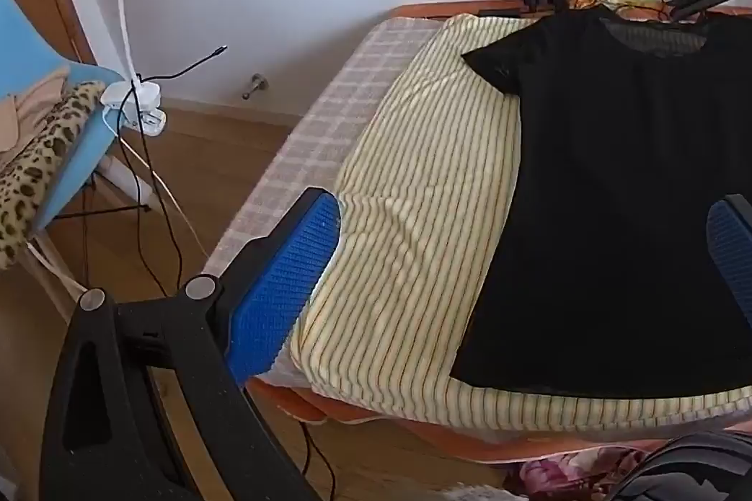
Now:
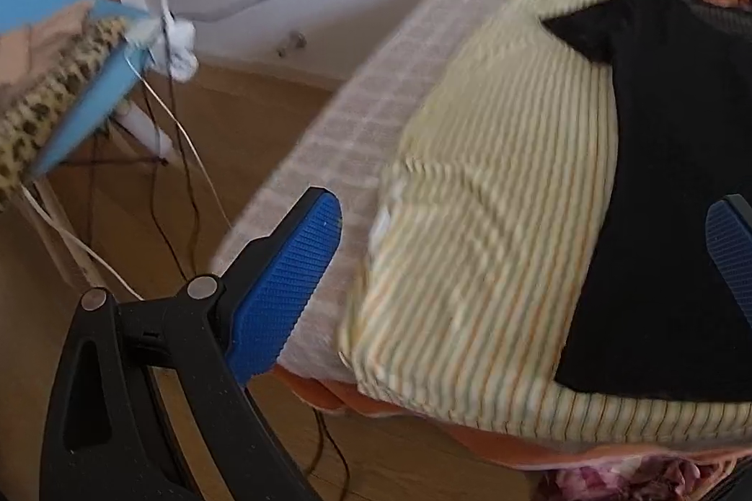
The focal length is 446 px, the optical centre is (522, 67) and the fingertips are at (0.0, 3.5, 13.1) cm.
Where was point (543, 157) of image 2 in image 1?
[453, 186]
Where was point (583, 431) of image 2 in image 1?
[486, 419]
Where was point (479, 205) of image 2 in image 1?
[398, 231]
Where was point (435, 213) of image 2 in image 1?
[362, 240]
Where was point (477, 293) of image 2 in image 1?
[395, 306]
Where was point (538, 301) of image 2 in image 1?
[443, 311]
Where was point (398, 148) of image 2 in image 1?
[334, 186]
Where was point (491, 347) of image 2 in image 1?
[405, 349]
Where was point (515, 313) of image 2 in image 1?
[424, 321]
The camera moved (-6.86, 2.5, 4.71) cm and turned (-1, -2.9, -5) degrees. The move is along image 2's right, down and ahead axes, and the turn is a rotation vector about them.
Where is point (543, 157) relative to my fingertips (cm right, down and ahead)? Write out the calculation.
Match in image 1: (453, 186)
Lens distortion: small
Corrected for the turn = (453, 186) rotated by (1, 2.9, 5) degrees = (467, 171)
Parallax in x = 467 - 543 = -76 px
Pixels from centre = 467 - 522 = -55 px
Depth = (focal length * move right - pixels from centre * move ahead) / parallax = (446 * (-6.86) - (-55) * 4.71) / (-76) = (-3059.56 - (-259.05)) / (-76) = -2800.51 / (-76) = 36.8 cm
Right of the camera ≈ 1.7 cm
Down from the camera ≈ 7.6 cm
From the fingertips = (right, down, depth) - fingertips = (1.7, 7.6, 36.8) - (0.0, 3.5, 13.1) = (1.7, 4.1, 23.7) cm
Between the fingers? no
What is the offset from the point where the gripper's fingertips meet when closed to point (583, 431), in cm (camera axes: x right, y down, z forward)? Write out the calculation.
Match in image 1: (486, 419)
Lens distortion: too large to triangulate
Estimated depth ≈ 19.1 cm
Right of the camera ≈ 3.5 cm
Down from the camera ≈ 21.0 cm
From the fingertips = (right, down, depth) - fingertips = (3.5, 21.0, 19.1) - (0.0, 3.5, 13.1) = (3.5, 17.5, 6.0) cm
Between the fingers? no
